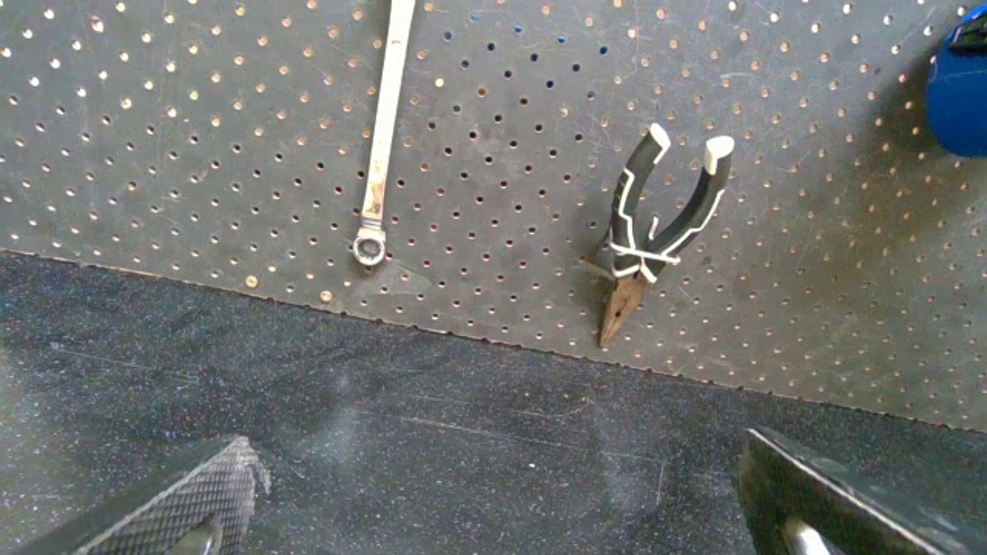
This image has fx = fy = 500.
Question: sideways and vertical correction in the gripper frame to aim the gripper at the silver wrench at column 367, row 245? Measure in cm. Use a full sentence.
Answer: To center the silver wrench at column 367, row 245 on the tool axis, the gripper moves 9.5 cm to the left and 5.9 cm down.

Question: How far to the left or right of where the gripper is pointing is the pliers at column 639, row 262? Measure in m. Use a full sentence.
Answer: Lining my fingers up with the pliers at column 639, row 262 takes a sideways move of 0.083 m to the right.

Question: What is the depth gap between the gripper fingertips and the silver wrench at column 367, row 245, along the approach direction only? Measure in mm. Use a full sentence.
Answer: Only counting the approach direction, the silver wrench at column 367, row 245 is forward of the fingertip plane by 242 mm.

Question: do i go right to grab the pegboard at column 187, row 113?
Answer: nope

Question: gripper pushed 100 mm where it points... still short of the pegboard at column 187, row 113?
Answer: yep

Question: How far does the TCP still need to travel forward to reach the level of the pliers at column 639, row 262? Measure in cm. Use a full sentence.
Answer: Depth-wise, along the approach, the pliers at column 639, row 262 lies in front of the fingers by 21.9 cm.

